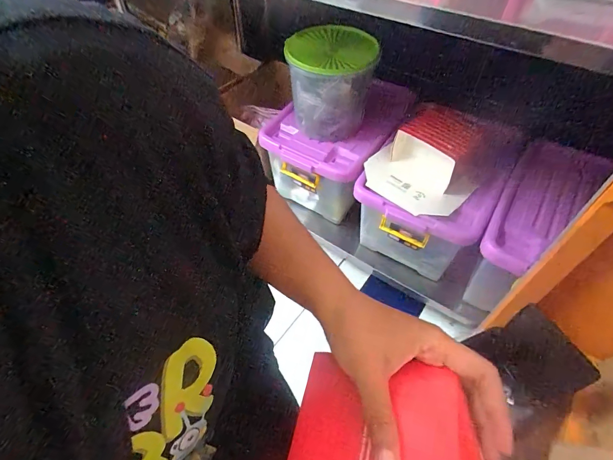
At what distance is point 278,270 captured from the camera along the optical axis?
32.4 centimetres

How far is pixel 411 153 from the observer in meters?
0.955

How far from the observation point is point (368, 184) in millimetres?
990

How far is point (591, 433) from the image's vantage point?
2.120ft

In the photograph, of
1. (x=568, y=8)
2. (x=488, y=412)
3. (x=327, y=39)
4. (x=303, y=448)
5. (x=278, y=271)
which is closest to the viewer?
(x=488, y=412)

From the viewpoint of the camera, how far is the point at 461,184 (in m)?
0.975

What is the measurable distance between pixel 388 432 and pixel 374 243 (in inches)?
35.27

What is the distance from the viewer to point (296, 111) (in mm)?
1061

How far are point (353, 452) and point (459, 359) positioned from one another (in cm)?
10.0

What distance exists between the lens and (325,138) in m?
1.083

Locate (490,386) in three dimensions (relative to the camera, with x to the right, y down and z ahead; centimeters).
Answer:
(11.8, 10.0, 22.1)

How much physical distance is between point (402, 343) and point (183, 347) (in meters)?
0.147

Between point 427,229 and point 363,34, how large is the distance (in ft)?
1.880

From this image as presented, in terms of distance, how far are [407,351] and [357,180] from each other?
77.2 cm

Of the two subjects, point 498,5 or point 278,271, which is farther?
point 498,5

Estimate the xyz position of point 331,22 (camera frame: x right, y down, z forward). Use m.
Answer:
(0.072, -0.602, 1.001)

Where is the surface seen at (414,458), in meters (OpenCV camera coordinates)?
(0.071, 0.152, 0.229)

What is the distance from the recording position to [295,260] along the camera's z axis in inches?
12.49

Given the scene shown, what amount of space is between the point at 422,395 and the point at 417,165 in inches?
31.48

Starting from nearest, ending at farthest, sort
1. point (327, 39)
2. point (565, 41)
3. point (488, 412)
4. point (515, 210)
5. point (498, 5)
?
1. point (488, 412)
2. point (565, 41)
3. point (498, 5)
4. point (515, 210)
5. point (327, 39)

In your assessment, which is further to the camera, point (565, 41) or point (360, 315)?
point (565, 41)

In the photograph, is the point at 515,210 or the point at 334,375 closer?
the point at 334,375

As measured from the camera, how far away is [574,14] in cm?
61.3
